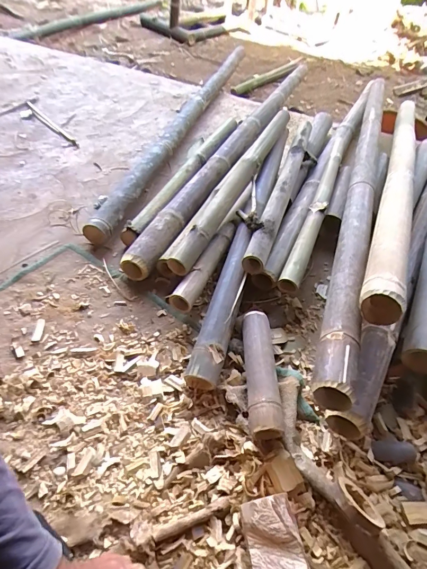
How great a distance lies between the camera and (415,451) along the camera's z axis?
1.892ft

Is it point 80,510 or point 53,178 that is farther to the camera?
point 53,178

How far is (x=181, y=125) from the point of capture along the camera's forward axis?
1.143m

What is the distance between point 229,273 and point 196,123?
0.715 metres

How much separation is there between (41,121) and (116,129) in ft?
0.775

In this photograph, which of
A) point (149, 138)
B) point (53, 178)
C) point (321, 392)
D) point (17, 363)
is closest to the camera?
point (321, 392)

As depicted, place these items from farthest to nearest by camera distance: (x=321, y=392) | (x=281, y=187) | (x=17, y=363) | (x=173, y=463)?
(x=281, y=187) > (x=17, y=363) > (x=173, y=463) > (x=321, y=392)

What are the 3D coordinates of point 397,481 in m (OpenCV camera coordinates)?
(0.279, 0.300, 0.547)

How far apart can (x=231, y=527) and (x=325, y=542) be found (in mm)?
130

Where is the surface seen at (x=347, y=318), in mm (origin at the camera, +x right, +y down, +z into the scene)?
(207, 52, 557)

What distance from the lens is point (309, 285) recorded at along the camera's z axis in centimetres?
81.6

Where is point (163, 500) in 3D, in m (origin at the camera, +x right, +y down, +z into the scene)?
(-0.070, 0.306, 0.509)

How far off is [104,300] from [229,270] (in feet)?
0.857

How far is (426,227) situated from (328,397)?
605 mm

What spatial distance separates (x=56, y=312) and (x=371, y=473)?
24.07 inches

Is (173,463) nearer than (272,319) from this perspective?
Yes

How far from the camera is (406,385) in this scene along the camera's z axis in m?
0.643

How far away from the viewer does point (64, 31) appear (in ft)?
6.944

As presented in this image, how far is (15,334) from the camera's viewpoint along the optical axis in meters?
0.657

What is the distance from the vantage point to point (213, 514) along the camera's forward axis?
1.629 ft

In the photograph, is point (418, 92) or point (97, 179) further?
point (418, 92)

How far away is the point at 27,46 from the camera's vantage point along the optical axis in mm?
1479

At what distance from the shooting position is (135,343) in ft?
2.194
